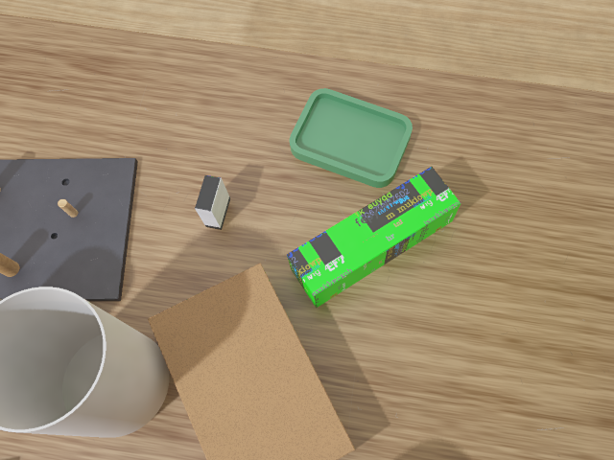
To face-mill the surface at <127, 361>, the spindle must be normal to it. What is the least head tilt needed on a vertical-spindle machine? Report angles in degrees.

Around 90°

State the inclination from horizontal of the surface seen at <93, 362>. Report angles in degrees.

Around 0°

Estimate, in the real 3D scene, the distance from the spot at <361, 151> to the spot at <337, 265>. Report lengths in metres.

Around 0.16 metres

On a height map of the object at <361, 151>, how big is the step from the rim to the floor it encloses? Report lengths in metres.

Around 0.01 metres

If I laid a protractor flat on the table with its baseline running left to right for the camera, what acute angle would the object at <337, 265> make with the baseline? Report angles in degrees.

Around 32°

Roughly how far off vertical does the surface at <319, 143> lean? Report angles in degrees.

Around 90°

